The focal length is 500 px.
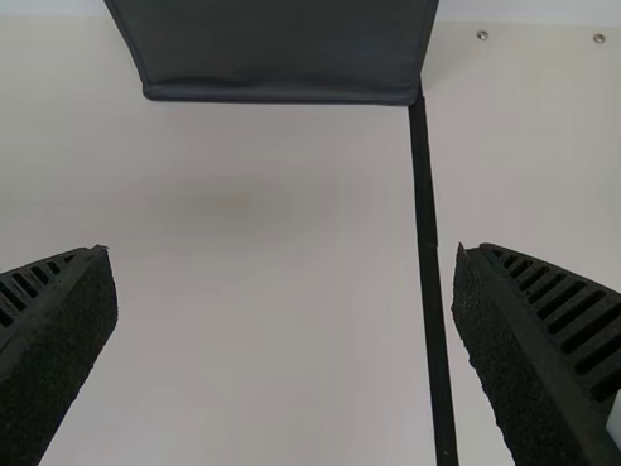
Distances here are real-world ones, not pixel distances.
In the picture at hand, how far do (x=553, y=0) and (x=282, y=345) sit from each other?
48.7 cm

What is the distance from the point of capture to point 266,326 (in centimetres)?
43.7

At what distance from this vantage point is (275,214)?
0.482 m

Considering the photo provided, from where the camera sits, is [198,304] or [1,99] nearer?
[198,304]

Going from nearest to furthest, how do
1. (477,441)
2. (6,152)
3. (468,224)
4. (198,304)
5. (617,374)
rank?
(617,374) → (477,441) → (198,304) → (468,224) → (6,152)

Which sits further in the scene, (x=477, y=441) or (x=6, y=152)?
(x=6, y=152)

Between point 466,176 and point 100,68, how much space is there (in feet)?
1.374

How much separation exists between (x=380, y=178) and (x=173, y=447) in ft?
1.001

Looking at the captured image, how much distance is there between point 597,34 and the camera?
575mm

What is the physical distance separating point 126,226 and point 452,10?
0.436m

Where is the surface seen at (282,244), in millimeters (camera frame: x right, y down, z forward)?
(-27, 11, 469)

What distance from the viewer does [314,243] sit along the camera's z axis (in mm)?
469

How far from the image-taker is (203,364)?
0.424 m

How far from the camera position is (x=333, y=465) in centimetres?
39.1

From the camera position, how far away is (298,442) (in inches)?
15.67

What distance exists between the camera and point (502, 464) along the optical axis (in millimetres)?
391

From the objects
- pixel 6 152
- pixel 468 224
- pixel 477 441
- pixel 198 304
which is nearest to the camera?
pixel 477 441

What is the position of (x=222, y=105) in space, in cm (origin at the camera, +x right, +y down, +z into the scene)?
(-9.5, -13.8, 53.5)

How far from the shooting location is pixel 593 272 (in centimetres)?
45.5

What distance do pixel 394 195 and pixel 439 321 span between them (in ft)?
0.429

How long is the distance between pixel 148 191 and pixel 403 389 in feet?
0.999

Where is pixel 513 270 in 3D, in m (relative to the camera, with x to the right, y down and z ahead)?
(0.041, 0.008, 0.100)

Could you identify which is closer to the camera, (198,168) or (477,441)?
(477,441)
